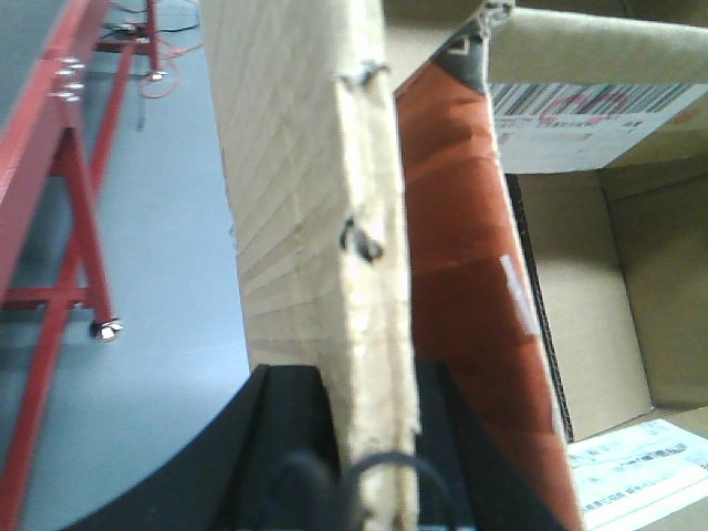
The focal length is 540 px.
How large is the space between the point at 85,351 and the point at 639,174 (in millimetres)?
1019

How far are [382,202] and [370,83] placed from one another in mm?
20

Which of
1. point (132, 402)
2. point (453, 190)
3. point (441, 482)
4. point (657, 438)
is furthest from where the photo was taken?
point (132, 402)

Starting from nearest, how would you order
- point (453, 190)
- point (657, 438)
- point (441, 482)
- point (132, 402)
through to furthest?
point (441, 482), point (453, 190), point (657, 438), point (132, 402)

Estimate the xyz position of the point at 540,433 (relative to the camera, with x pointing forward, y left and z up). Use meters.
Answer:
(0.127, -0.046, -0.044)

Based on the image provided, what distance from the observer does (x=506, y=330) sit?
0.421 feet

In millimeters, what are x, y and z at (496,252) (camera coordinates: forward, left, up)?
(132, -37, -3)

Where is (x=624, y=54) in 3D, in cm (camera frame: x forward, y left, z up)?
(20.8, -10.7, 7.1)

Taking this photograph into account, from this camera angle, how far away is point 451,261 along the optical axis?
0.143 m

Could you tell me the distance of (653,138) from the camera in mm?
278

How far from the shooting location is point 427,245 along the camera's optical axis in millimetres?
150

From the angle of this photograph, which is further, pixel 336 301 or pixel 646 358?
pixel 646 358

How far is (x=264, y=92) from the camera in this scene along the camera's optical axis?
141 mm

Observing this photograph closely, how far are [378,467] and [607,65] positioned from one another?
0.194 meters

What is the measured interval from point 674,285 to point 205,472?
32.8cm

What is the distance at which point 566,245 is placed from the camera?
0.336 meters

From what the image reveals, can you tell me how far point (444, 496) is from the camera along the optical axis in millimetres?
72

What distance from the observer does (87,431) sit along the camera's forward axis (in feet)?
3.470

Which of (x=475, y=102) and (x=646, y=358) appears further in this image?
(x=646, y=358)

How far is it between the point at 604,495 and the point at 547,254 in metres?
0.137

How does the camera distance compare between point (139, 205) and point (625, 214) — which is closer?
point (625, 214)

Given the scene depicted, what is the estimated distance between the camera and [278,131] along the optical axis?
0.421ft

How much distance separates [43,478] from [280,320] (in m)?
1.147
